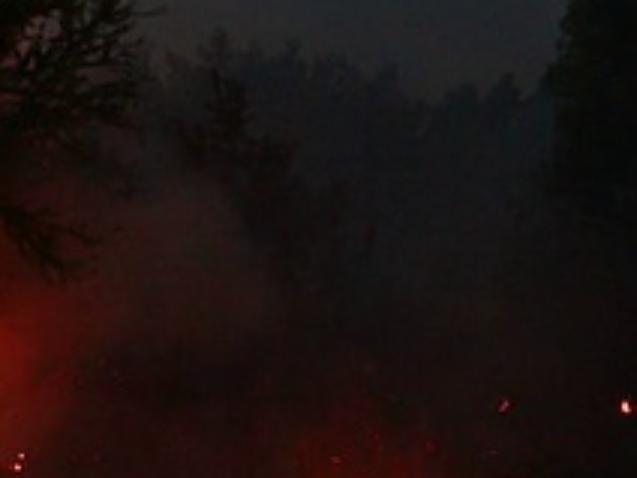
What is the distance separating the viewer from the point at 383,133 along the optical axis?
75.4 meters

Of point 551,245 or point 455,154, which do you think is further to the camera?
point 455,154

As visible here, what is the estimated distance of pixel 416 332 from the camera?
87.6ft

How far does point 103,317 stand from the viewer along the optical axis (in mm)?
19790

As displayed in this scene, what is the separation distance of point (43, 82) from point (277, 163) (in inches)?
607

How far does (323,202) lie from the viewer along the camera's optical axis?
3332cm

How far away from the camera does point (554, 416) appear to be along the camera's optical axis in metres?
25.6

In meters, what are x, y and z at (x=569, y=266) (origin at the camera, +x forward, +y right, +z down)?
(29.34, 4.20, 0.46)

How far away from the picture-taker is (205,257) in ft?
79.3

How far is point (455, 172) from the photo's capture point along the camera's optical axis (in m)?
74.5

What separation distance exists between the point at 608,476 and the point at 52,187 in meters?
9.21

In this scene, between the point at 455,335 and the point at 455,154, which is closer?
the point at 455,335

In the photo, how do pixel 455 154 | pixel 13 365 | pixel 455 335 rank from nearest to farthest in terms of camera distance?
1. pixel 13 365
2. pixel 455 335
3. pixel 455 154

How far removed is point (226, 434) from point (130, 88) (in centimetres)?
410

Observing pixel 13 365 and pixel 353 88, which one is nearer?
pixel 13 365

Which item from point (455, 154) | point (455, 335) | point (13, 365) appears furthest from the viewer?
point (455, 154)

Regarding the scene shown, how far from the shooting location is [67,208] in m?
19.0

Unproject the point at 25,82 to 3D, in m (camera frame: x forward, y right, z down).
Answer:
(13.48, -2.29, -1.22)

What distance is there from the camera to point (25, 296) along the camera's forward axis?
18329 mm

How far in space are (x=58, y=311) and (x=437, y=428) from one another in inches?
173

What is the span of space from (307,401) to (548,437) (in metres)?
7.13

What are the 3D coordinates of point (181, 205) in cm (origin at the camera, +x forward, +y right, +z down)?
(2602, -206, -50)

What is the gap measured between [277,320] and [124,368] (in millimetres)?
4454
